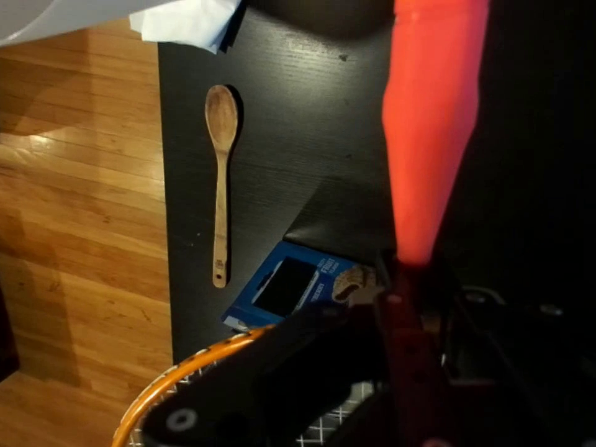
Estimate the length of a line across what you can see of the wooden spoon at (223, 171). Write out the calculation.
Real size ≈ 25.3 cm
Edges: (220, 85), (228, 260)
Size in pixels = sqrt((228 - 220)^2 + (260 - 85)^2) = 175 px
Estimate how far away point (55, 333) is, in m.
2.114
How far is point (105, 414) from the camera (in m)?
2.257
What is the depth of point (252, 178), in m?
0.625
